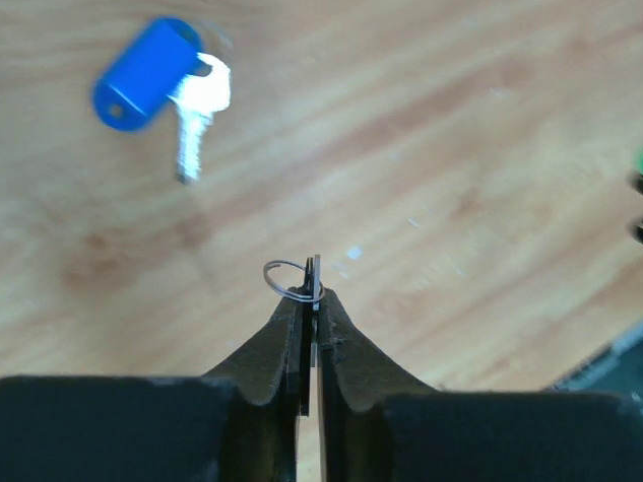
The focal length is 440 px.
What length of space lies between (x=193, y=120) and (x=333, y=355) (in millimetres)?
130

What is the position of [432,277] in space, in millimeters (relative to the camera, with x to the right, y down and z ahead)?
(67, 22, 268)

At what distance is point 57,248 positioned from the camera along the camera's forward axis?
0.18 meters

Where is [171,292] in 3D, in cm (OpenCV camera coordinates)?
(-7.0, 2.4, 20.4)

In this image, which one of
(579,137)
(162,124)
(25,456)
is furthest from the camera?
(579,137)

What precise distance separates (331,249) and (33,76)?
147mm

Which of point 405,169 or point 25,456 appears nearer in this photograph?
point 25,456

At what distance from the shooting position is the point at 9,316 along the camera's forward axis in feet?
0.59

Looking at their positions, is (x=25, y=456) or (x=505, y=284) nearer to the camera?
(x=25, y=456)

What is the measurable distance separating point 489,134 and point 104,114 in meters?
0.20

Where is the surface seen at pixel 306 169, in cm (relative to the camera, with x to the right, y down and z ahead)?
(-0.7, -3.4, 21.1)

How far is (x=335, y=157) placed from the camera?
0.21 metres

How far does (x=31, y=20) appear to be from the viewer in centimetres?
15.0

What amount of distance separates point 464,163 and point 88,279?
0.656 ft

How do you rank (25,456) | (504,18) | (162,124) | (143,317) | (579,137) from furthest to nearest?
(579,137) > (504,18) > (143,317) > (162,124) > (25,456)

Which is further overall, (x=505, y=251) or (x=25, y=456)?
(x=505, y=251)

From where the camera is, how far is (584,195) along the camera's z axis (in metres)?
0.30

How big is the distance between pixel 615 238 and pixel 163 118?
1.073 ft

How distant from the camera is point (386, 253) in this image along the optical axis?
0.25 m

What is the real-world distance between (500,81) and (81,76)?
0.20m

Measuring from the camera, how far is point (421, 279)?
0.869 ft

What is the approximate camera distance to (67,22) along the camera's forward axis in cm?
15.4

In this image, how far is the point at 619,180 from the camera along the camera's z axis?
1.014ft
